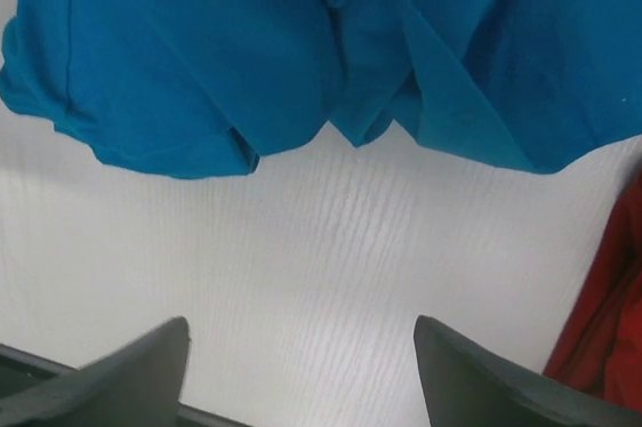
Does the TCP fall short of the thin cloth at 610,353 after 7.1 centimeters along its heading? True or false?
false
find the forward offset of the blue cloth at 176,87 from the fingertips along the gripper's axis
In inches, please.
3.9 inches
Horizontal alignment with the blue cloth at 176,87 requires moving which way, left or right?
left
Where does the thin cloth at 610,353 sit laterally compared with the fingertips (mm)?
160 millimeters right
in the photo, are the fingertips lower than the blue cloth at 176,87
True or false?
true
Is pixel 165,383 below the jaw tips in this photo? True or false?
true
